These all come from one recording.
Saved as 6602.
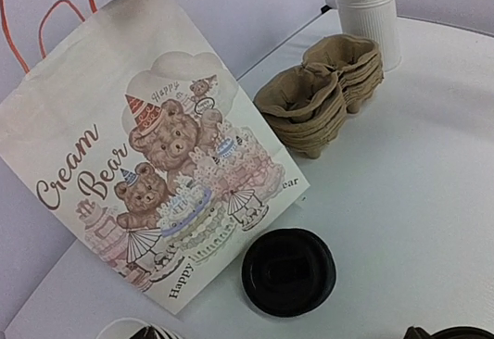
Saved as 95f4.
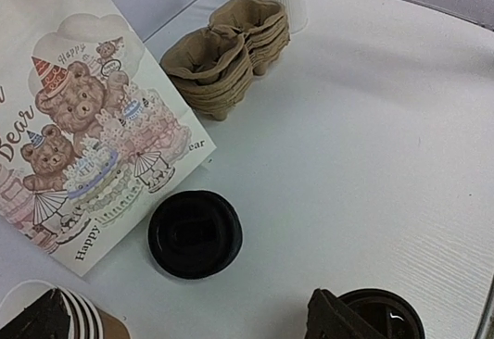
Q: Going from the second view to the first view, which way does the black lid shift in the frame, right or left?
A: right
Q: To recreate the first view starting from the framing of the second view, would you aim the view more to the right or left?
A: left
